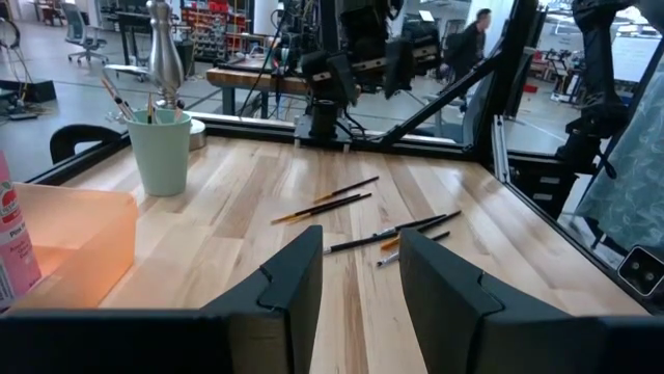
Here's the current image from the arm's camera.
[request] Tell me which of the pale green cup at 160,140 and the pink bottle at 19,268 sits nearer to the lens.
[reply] pink bottle
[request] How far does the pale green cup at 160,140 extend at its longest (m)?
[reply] 0.124
